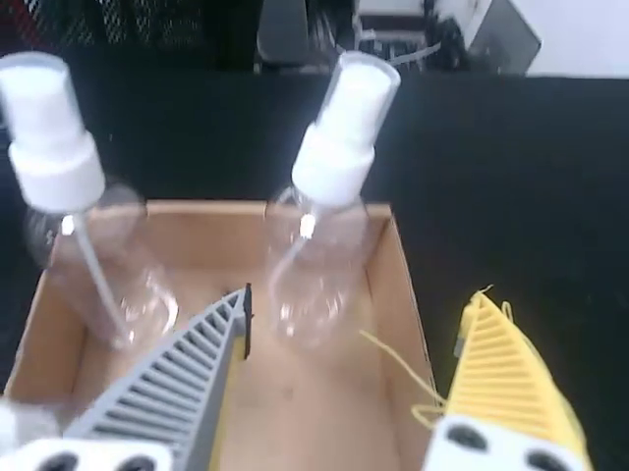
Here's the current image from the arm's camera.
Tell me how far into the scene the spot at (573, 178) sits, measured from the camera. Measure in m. That's 0.316m.
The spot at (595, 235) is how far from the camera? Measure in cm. About 28.7cm from the camera.
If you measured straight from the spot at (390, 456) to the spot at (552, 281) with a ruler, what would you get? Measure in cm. roughly 14.2cm
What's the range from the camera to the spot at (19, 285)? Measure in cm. Roughly 24.7cm.
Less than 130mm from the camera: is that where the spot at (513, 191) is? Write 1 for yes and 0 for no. 0
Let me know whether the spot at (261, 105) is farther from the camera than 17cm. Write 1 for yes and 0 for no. 1
